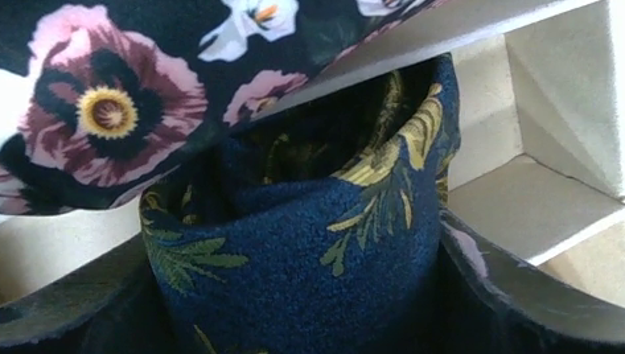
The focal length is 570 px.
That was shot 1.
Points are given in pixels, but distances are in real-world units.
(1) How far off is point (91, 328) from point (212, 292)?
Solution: 20 mm
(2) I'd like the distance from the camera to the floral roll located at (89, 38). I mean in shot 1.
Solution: 64 mm
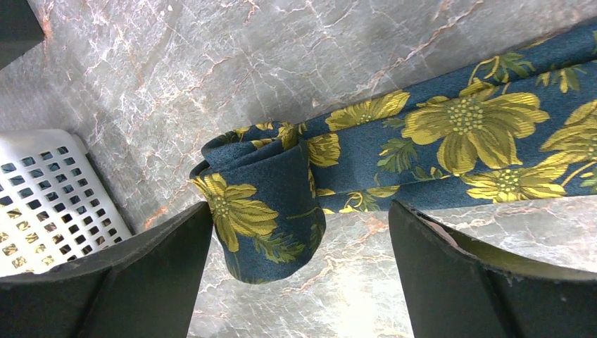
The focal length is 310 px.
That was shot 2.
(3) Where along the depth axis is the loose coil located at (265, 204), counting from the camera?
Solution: 119 mm
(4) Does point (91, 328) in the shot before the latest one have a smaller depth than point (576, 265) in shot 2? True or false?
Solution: true
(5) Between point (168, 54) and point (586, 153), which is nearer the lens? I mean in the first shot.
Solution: point (168, 54)
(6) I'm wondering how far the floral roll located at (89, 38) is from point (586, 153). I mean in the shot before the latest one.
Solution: 134 mm
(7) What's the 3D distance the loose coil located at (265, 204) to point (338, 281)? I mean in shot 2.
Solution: 117 mm
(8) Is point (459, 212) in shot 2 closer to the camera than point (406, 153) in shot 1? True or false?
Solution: false
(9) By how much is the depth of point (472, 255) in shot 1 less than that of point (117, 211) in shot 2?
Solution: 192 mm
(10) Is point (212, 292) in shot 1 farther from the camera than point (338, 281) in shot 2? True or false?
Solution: false
